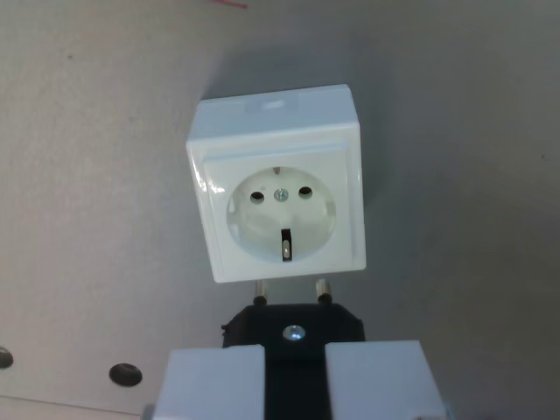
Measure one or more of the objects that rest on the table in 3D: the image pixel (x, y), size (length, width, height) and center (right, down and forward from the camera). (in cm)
- white power socket: [276, 176]; [5.9, 5.8, 5.0]; [0.1, -1.3, 20.8] cm

